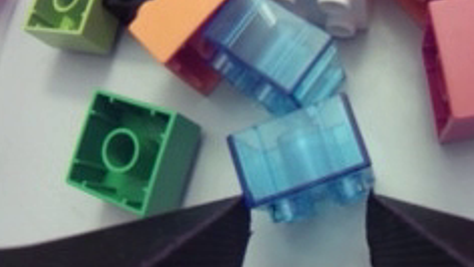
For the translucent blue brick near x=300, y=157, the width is 30 mm.
